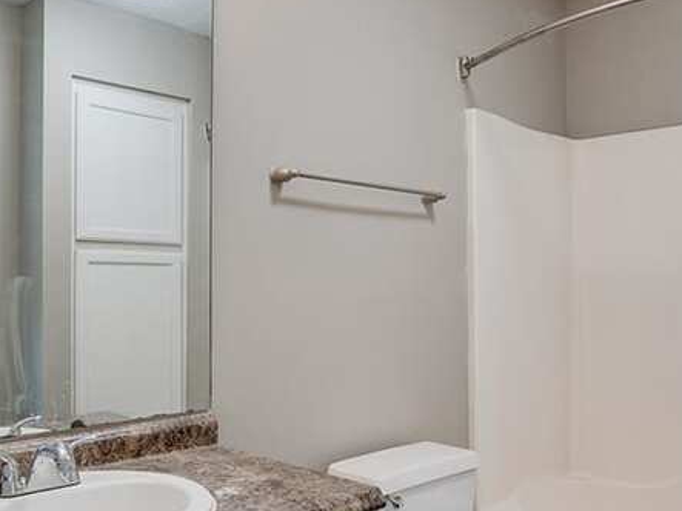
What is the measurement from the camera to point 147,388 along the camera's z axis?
1.60 metres

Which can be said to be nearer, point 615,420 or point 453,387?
point 453,387

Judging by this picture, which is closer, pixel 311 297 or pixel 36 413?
pixel 36 413

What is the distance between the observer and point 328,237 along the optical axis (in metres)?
2.02

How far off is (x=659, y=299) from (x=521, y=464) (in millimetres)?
873

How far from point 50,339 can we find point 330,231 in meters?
0.83

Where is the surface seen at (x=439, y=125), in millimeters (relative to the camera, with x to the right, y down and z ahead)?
(339, -446, 2437)

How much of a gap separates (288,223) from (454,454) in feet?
2.75

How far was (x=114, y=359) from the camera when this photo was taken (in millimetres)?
1565

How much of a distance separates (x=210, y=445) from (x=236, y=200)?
59 cm

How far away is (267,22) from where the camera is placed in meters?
1.86

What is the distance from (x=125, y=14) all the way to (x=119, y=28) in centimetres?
4

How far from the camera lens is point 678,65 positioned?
2.89 meters

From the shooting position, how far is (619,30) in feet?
10.0

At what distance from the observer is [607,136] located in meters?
3.03

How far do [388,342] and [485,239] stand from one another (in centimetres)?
62

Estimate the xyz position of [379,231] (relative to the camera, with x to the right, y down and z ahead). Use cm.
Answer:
(12, -7, 219)

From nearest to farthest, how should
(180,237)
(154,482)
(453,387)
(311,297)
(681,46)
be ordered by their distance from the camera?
(154,482) → (180,237) → (311,297) → (453,387) → (681,46)

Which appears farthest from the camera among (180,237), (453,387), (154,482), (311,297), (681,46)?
(681,46)

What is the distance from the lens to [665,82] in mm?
2918

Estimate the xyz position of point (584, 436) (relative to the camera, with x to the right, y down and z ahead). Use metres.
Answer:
(1.05, 0.78, 2.99)

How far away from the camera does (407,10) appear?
2310 mm
